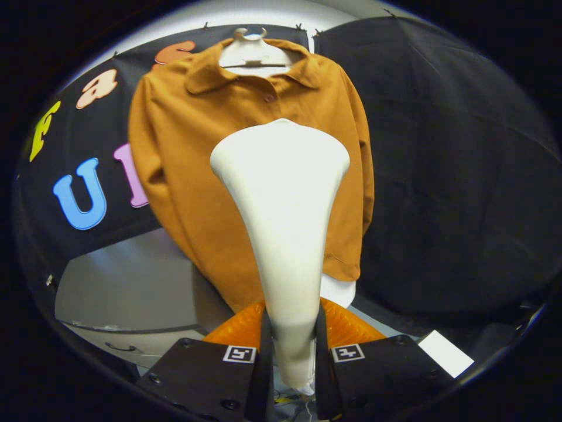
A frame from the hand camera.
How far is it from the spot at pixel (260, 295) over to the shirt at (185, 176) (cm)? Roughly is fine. About 30cm, straight-line.
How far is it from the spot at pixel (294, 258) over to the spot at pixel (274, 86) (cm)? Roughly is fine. About 30cm, straight-line.
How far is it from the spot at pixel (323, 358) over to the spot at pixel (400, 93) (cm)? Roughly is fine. About 88cm, straight-line.
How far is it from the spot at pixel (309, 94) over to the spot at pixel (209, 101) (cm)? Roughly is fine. About 17cm, straight-line.
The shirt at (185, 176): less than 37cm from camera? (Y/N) Y
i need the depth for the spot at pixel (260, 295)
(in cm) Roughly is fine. Depth: 36cm.
